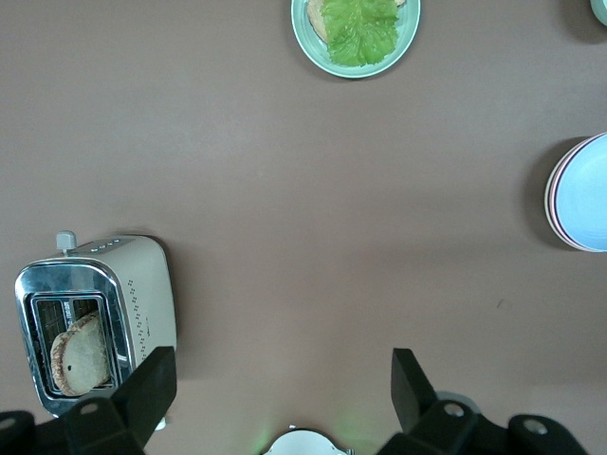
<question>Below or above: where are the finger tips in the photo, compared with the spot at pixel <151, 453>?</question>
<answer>In the photo, the finger tips are above the spot at pixel <151, 453>.</answer>
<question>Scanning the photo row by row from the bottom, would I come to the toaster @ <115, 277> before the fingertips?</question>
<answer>No.</answer>
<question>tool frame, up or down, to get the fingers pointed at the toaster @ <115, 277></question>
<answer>Move the gripper down.</answer>
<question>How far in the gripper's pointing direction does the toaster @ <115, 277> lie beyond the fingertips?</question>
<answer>The toaster @ <115, 277> is 34.0 centimetres ahead.</answer>
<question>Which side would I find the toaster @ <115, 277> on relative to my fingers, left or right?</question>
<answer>Left, I think.</answer>
